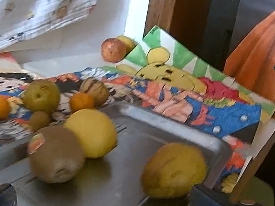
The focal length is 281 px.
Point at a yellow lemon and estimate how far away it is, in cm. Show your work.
Pixel: (91, 132)
Opposite edges: (78, 110), (108, 153)
Size in the image = √((108 - 78)² + (153 - 110)²) = 52 px
Real size ≈ 5.9 cm
Depth = focal length × real size / size in the image = 281 × 5.9 / 52 = 31.9 cm
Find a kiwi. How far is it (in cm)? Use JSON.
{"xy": [56, 160], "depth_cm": 25.7}
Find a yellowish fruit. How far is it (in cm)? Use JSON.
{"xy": [173, 170], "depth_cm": 24.9}
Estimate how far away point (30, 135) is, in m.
0.330
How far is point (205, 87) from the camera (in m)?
0.611
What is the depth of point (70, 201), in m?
0.258
